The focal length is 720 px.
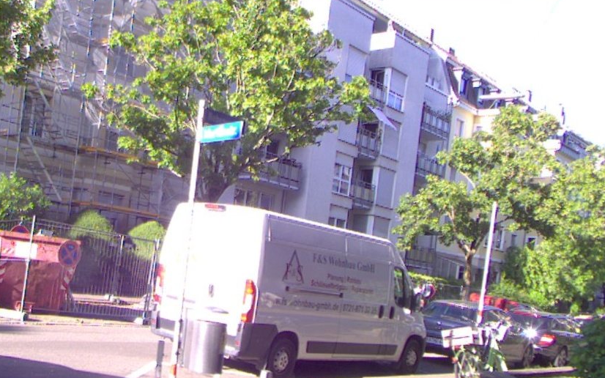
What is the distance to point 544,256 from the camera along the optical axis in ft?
192

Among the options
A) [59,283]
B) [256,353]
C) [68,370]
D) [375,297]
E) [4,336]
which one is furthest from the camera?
[59,283]

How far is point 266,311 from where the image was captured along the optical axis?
1049cm

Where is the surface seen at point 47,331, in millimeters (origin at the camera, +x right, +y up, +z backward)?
(-4883, -2607, -13160)

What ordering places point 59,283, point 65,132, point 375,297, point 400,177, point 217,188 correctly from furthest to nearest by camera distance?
point 400,177, point 65,132, point 217,188, point 59,283, point 375,297

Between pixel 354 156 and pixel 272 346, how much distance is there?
31.0 m

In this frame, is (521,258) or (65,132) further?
(521,258)

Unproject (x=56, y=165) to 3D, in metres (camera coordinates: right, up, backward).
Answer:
(-9.54, 0.93, -27.19)

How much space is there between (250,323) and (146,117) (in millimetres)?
14216

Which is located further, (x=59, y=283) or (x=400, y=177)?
(x=400, y=177)

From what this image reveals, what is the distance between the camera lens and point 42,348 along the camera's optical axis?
10475 millimetres

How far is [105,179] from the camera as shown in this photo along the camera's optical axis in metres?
28.1

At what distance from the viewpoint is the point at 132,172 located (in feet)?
97.4

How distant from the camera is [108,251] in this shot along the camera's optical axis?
24.1 metres

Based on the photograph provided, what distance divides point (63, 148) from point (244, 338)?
59.6 ft

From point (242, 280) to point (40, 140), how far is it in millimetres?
19354

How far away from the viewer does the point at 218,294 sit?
10611 mm

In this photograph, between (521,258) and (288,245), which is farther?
(521,258)

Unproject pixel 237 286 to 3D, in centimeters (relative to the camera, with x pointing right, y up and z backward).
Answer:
(-95, -136, -1046)

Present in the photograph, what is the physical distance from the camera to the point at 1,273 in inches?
564

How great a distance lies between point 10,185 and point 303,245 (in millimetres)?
13262

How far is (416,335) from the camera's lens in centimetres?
1427

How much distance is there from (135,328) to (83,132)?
46.7 feet
